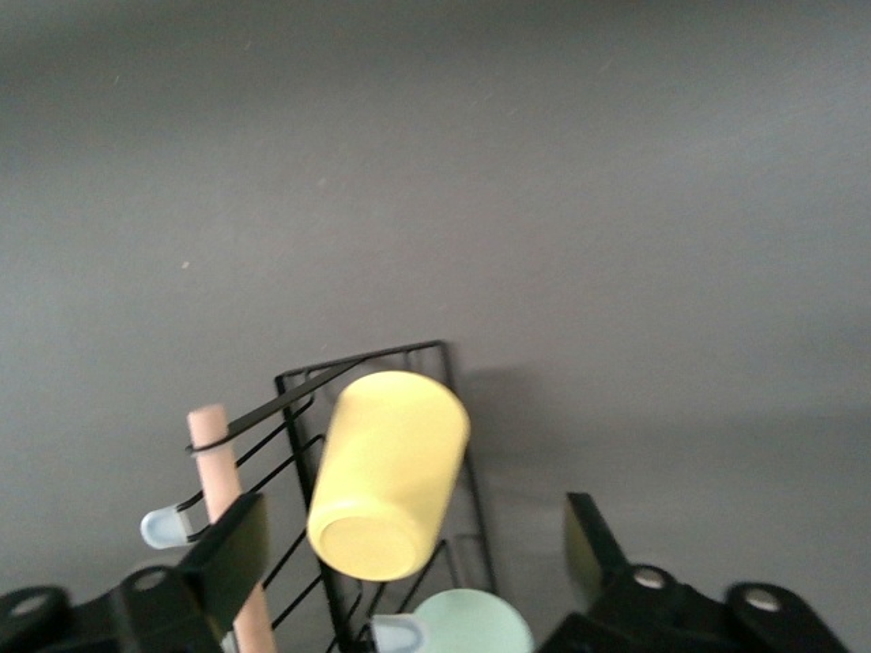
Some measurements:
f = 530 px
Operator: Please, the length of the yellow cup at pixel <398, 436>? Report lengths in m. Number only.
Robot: 0.103
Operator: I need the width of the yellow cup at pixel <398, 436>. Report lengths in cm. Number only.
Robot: 6.5
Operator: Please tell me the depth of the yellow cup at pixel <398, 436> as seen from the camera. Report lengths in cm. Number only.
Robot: 25.6
